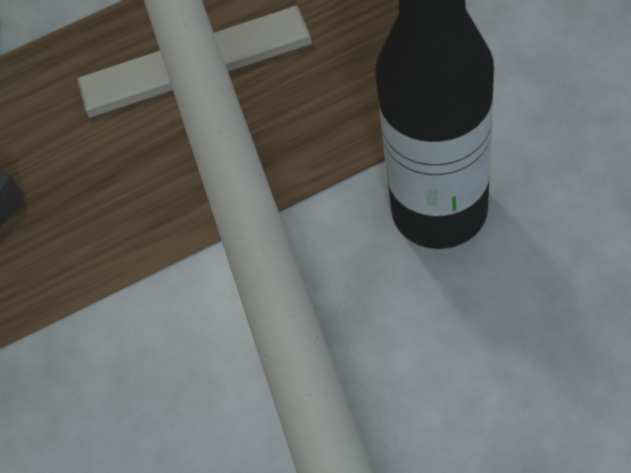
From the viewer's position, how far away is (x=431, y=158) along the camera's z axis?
55.8 centimetres

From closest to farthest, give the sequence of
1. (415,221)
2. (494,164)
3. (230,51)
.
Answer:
(415,221) → (494,164) → (230,51)

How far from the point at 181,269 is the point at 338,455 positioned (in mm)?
352

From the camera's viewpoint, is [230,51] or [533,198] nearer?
[533,198]

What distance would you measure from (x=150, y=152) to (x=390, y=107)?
0.729 ft

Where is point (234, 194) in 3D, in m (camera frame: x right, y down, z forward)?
(-0.028, -0.015, 0.372)

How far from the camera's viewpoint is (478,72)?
519mm

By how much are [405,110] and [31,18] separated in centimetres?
36.8

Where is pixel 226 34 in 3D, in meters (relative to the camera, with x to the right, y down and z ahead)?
(-0.061, -0.139, 0.730)

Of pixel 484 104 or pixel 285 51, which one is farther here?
pixel 285 51

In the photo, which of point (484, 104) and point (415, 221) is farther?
point (415, 221)

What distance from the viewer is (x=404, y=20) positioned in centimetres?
49.6

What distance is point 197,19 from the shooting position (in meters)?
0.417

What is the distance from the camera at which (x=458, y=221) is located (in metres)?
0.619

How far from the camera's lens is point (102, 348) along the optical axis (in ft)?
2.095

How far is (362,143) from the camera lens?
686 mm

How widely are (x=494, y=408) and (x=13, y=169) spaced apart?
1.161ft

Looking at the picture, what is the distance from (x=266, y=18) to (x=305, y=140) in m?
0.100

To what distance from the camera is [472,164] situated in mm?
574

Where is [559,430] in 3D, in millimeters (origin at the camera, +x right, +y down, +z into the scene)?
(134, 106, 580)

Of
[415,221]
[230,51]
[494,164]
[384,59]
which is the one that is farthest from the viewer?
[230,51]

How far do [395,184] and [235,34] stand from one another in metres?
0.194

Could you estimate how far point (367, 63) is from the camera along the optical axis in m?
0.718
